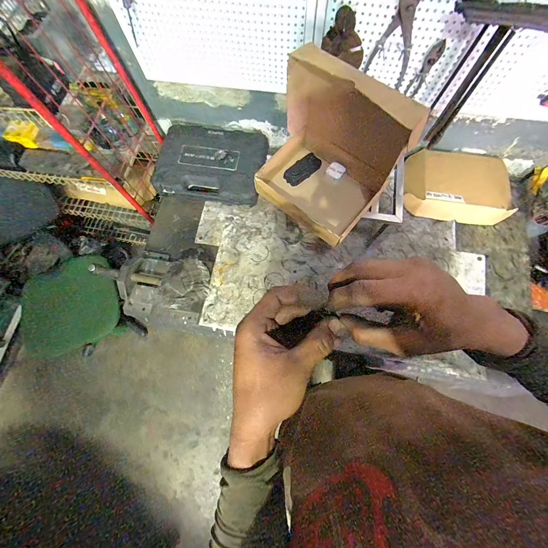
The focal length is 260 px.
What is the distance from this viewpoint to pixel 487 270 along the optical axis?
0.890m

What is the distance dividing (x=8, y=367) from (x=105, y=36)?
5.085 feet

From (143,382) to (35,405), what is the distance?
52.7 cm

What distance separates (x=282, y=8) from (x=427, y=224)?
76.6 centimetres

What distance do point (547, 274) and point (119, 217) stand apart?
5.493 ft

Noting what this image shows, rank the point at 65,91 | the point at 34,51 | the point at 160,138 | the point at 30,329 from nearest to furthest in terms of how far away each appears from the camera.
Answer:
the point at 34,51
the point at 65,91
the point at 160,138
the point at 30,329

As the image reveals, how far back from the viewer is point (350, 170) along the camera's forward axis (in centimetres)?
71.4

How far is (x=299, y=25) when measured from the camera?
627mm

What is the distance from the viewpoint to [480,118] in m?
0.805

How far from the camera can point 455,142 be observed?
3.008 ft

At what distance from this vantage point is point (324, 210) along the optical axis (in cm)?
72.1

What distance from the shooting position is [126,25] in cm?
68.8

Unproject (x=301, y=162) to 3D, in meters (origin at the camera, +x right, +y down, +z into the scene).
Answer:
(0.078, -0.311, 0.737)

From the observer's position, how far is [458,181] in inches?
36.98

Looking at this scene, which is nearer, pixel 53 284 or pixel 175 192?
pixel 175 192

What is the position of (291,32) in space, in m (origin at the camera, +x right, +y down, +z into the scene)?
(0.042, -0.589, 0.642)

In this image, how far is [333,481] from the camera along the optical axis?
0.327 metres

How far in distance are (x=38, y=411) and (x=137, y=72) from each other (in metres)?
1.609

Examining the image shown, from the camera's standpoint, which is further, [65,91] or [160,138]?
[160,138]

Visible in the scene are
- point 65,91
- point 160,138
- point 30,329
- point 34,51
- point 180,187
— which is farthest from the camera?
point 30,329

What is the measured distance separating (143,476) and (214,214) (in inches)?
51.32

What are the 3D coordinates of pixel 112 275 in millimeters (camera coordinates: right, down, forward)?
(-499, 5, 815)

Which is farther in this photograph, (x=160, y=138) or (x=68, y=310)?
(x=68, y=310)
